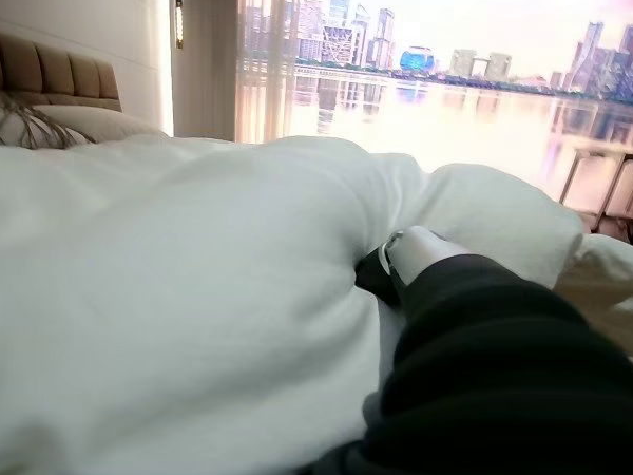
Please tell me the depth of the spot at (329, 131) as seen from the camera. Use feet. Just the number. 8.6
The spot at (329, 131) to the spot at (460, 141), how far in feet? Just the number. 3.4
How far from the camera would you say the spot at (460, 141) is in feet? Just the number. 8.5
How long would a straight line from the spot at (446, 145) to the spot at (210, 131) be in feet? Just the number. 6.2
Estimate how far from the lens the spot at (371, 145) is. Use feet. Just the number. 8.7
